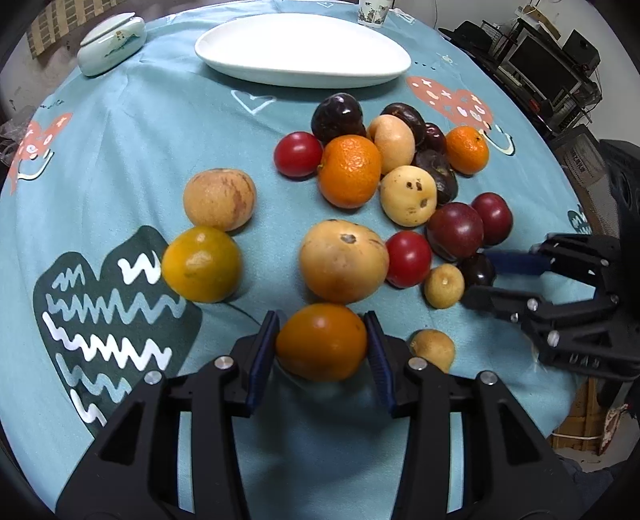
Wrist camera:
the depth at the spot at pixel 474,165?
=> About 0.174 metres
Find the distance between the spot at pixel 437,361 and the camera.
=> About 0.110 metres
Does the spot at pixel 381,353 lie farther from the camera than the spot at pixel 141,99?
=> No
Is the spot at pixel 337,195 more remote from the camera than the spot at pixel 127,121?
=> No
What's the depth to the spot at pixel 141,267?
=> About 0.119 metres
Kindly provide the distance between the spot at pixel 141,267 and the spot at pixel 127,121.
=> About 0.162 metres
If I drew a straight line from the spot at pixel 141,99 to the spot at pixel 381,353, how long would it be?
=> About 0.304 metres
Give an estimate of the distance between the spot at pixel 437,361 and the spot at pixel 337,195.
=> About 0.106 metres
